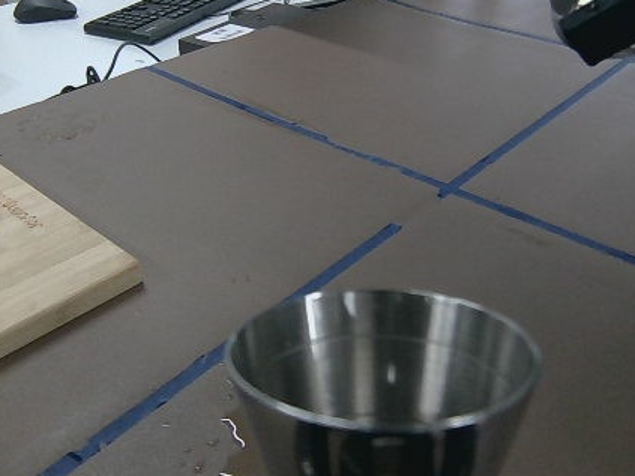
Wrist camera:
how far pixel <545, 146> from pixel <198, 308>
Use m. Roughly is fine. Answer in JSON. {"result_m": 0.36}
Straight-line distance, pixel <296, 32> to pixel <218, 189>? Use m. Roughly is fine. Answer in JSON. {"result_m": 0.40}
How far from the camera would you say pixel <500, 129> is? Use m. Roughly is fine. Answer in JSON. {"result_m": 0.66}
